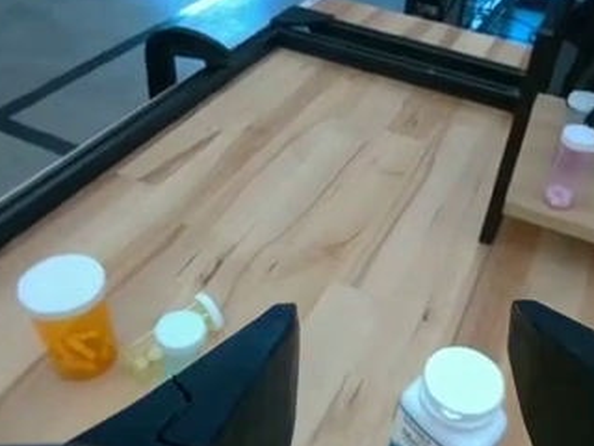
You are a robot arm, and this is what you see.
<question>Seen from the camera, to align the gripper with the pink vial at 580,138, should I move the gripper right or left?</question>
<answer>right</answer>
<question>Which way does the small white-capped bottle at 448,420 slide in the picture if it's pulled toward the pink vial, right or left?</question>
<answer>right</answer>
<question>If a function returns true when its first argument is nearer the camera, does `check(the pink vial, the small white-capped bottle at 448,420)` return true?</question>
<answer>no</answer>
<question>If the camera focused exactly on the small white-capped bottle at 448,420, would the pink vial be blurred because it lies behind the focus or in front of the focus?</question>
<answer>behind the focus</answer>
